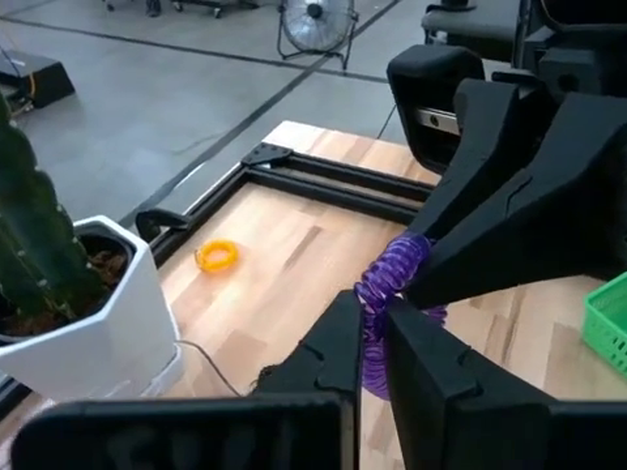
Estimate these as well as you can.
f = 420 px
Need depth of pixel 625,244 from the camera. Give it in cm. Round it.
12 cm

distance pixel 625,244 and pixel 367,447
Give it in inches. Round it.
12 in

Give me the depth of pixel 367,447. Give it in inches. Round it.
14 in

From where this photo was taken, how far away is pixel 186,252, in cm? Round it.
55 cm

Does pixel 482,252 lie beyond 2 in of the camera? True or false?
true

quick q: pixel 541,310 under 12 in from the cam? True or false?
false

